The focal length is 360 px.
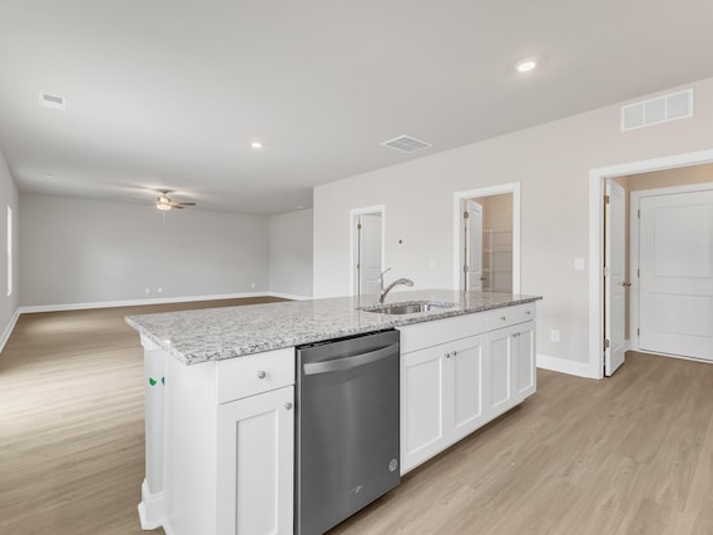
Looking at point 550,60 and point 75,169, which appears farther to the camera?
point 75,169

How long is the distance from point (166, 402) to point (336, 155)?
4.18m

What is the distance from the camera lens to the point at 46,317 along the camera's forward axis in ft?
23.8

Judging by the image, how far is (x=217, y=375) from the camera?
3.93 feet

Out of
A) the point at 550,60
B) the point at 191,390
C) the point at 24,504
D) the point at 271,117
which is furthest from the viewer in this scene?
the point at 271,117

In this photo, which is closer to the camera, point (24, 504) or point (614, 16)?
point (24, 504)

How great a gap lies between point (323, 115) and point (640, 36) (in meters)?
2.54

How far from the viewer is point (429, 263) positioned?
16.9 feet

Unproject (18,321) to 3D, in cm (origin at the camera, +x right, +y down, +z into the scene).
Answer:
(-648, 103, 677)

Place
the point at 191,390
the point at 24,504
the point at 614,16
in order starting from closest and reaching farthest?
the point at 191,390
the point at 24,504
the point at 614,16

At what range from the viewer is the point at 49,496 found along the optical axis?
181 cm

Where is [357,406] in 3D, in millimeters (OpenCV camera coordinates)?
(5, 617, 1613)

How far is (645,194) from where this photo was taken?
15.0ft

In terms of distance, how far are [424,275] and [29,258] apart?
341 inches

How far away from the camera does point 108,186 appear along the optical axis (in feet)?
22.7

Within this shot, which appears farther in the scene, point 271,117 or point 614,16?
point 271,117

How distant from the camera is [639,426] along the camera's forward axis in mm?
2653

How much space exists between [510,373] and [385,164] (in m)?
3.84

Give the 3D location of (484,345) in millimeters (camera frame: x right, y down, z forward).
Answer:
(836, 509, 2407)

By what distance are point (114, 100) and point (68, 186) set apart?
5.06m

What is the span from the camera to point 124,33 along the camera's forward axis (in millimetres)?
2291

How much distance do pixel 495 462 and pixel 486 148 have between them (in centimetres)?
357

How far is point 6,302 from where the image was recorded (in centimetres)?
548
